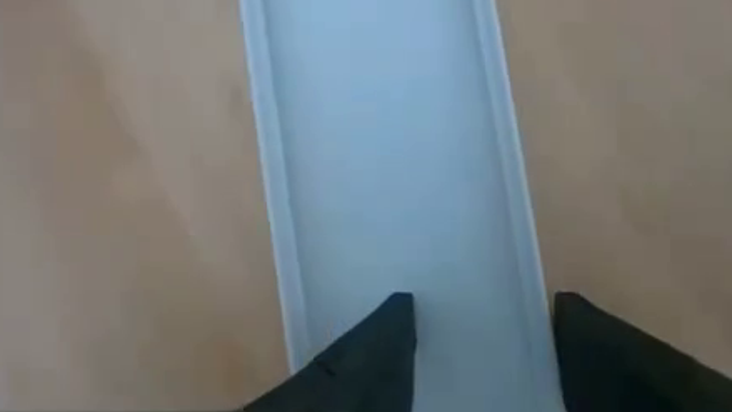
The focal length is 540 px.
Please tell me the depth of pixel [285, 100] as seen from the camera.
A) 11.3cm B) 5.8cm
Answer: A) 11.3cm
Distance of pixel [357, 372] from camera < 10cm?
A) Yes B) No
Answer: A) Yes
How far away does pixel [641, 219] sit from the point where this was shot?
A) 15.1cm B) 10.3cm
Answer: B) 10.3cm
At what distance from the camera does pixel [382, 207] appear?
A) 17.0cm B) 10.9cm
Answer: B) 10.9cm
